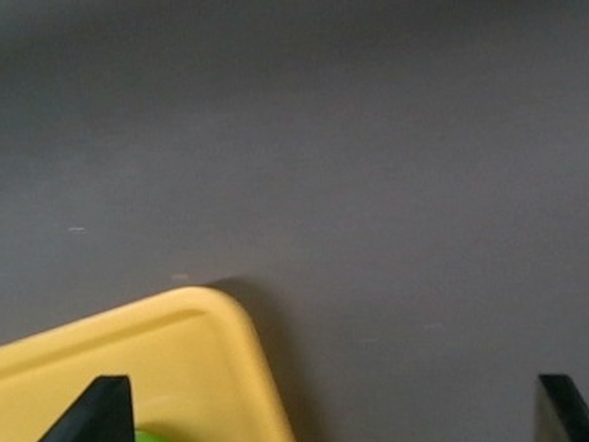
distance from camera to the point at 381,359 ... 44.5 centimetres
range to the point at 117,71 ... 46.2 centimetres
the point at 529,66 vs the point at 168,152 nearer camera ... the point at 529,66
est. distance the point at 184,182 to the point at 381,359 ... 17.2 centimetres
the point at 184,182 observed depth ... 46.1 centimetres
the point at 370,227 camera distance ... 43.5 centimetres
